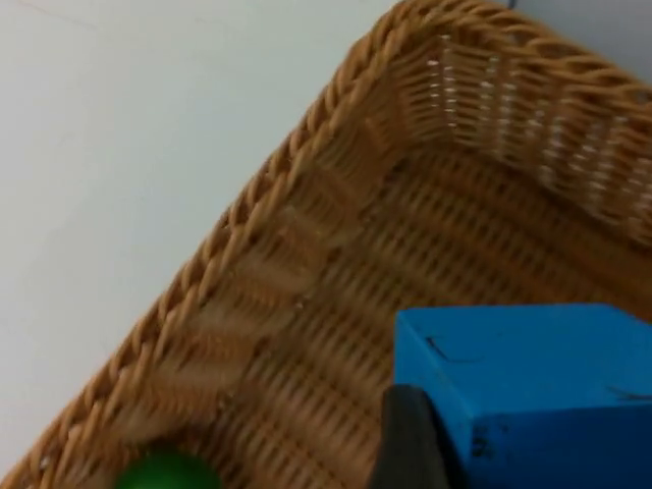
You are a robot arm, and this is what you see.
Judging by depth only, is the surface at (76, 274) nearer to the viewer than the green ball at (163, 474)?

no

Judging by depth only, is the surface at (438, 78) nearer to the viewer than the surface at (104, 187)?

yes

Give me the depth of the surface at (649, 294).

0.259 meters

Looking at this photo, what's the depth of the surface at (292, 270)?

0.252 meters

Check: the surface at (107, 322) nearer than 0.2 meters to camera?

no

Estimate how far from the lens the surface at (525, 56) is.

0.228 meters

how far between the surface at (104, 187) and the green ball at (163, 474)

0.137 meters

